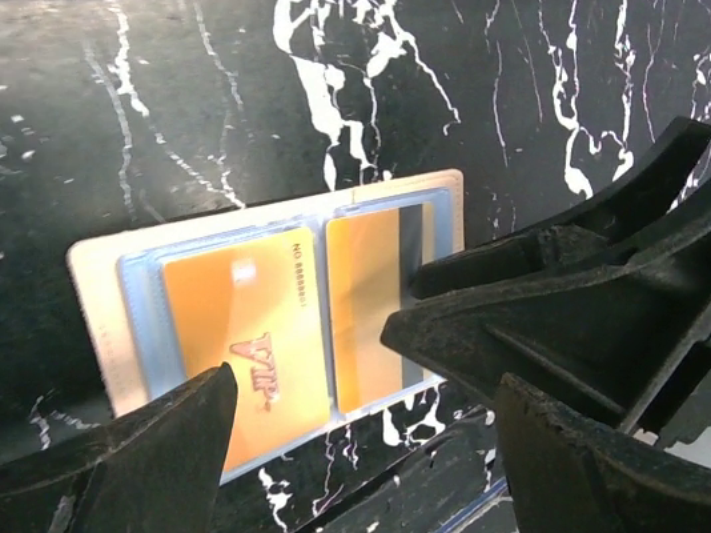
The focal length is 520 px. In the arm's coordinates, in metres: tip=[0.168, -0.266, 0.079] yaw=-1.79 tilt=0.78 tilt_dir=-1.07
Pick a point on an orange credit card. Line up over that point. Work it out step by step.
Orange credit card: pixel (242, 301)
Where the gripper would land: (273, 321)
Error right in the image ≈ -0.011 m
Error up in the image ≈ 0.010 m
Image right, in the arm's axes = (cos(yaw), sin(yaw)) = (cos(-1.79), sin(-1.79)) = (-0.217, -0.976)
Image up, in the arm's axes = (-sin(yaw), cos(yaw)) = (0.976, -0.217)
Move = error right × image right + error up × image up = -0.011 × (-0.217, -0.976) + 0.010 × (0.976, -0.217) = (0.012, 0.009) m
New position = tip + move = (0.168, -0.266) + (0.012, 0.009) = (0.180, -0.257) m
Distance to move = √(0.012² + 0.009²) = 0.015 m
Lined up to begin with (within 0.02 m)? 0.015 < 0.02, so yes
